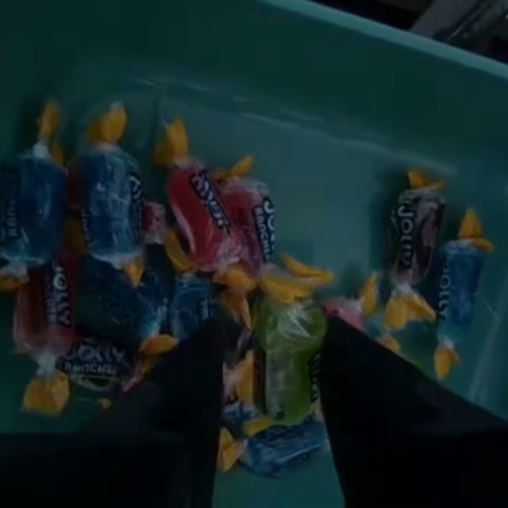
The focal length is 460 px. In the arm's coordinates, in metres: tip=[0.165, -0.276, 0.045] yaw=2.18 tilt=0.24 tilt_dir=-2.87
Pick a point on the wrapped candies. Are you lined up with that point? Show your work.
Wrapped candies: pixel (182, 268)
Spot straight below the gripper: (239, 299)
Offset right in the image ≈ -0.018 m
Offset up in the image ≈ 0.010 m
Image right, in the arm's axes = (cos(yaw), sin(yaw)) = (cos(2.18), sin(2.18)) = (-0.572, 0.820)
Image up, in the arm's axes = (-sin(yaw), cos(yaw)) = (-0.820, -0.572)
Move = offset right × image right + offset up × image up = -0.018 × (-0.572, 0.820) + 0.010 × (-0.820, -0.572) = (0.002, -0.020) m
Goal = tip + move = (0.165, -0.276) + (0.002, -0.020) = (0.167, -0.296) m
Length of the move = √(0.002² + (-0.020)²) = 0.02010 m
Lined up (within 0.02 m)? 0.02010 ≥ 0.02, so no
